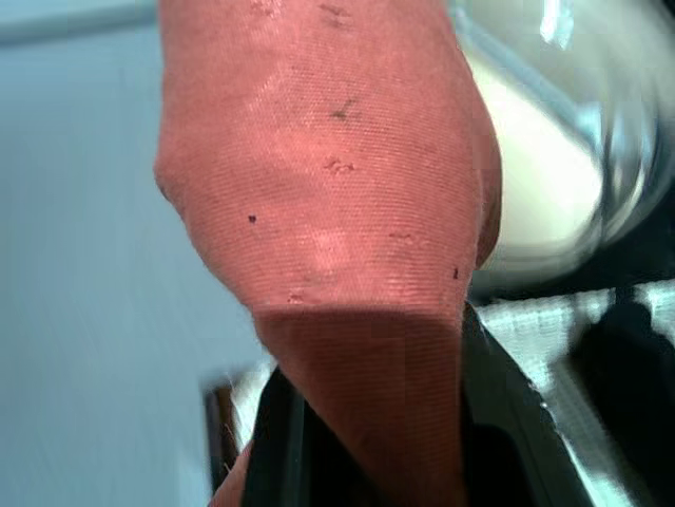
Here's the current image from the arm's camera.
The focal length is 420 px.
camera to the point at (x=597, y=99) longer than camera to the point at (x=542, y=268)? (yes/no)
no
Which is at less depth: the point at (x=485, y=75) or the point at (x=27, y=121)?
the point at (x=485, y=75)
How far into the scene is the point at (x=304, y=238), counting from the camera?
2.7 in
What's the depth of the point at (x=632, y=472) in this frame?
11.9 in
